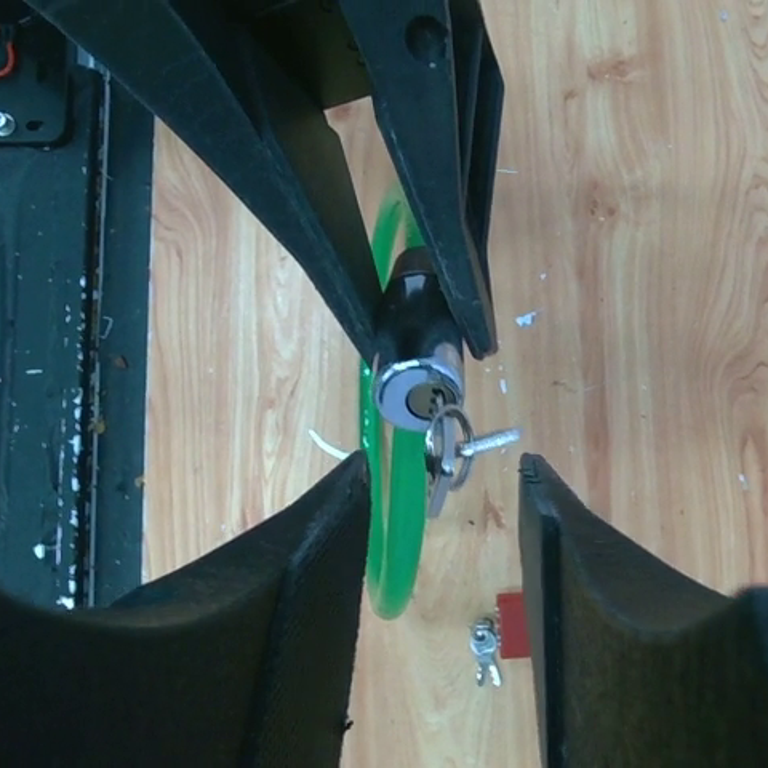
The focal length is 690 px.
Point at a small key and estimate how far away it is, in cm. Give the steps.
Pixel: (484, 631)
Edges: (481, 620), (487, 677)
Apparent size = √((487 − 481)² + (677 − 620)²) = 57 px
True size ≈ 3.4 cm
Depth = focal length × true size / apparent size = 690 × 3.4 / 57 = 41.2 cm
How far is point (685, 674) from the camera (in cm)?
4.4
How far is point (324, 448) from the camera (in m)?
0.404
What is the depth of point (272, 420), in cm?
40.5
